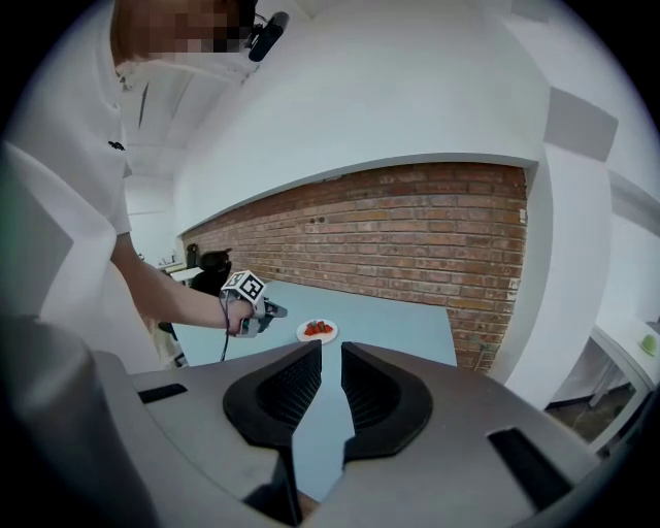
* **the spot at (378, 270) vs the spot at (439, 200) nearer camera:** the spot at (439, 200)
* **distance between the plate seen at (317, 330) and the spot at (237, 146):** 1523 mm
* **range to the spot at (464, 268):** 582 mm
